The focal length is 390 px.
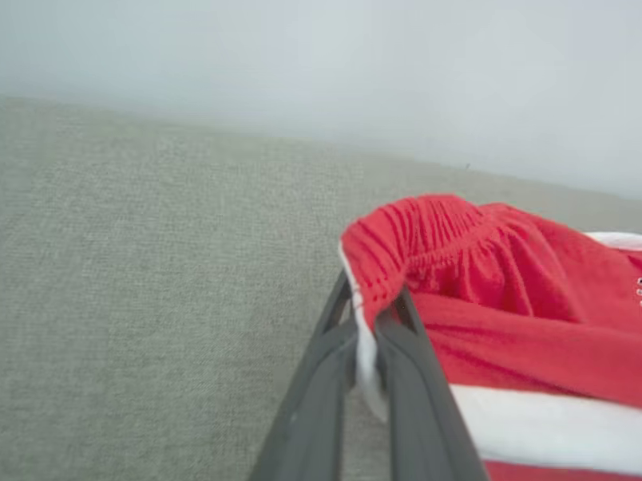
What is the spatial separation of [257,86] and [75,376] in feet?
1.108

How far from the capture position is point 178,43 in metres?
0.383

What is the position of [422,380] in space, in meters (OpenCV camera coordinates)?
(0.017, 0.024, 0.066)

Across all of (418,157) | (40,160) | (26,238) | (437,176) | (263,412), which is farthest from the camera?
(418,157)

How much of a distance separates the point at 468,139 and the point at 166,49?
352 millimetres

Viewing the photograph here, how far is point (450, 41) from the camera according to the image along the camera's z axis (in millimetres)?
386

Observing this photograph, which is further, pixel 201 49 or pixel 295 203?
pixel 201 49

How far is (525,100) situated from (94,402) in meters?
0.489

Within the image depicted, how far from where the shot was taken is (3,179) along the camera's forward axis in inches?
8.75

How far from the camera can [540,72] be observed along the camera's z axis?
16.27 inches

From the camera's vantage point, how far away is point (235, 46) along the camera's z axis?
0.388 metres

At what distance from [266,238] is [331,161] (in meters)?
0.104

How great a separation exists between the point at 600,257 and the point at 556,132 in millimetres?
286

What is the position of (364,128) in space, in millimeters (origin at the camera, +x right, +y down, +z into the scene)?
(51, -134, 462)

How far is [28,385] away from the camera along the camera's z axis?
156 mm

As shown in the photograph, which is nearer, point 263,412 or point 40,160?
point 263,412

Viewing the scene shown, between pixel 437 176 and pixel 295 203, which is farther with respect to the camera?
pixel 437 176

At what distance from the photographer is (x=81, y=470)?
142mm

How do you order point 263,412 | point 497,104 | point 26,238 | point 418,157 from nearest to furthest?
point 263,412 → point 26,238 → point 497,104 → point 418,157

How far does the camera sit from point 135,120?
290 mm

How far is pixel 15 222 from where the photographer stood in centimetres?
20.4

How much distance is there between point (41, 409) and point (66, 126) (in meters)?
0.192

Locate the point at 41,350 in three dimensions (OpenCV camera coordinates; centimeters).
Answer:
(-11.1, 4.4, 16.5)
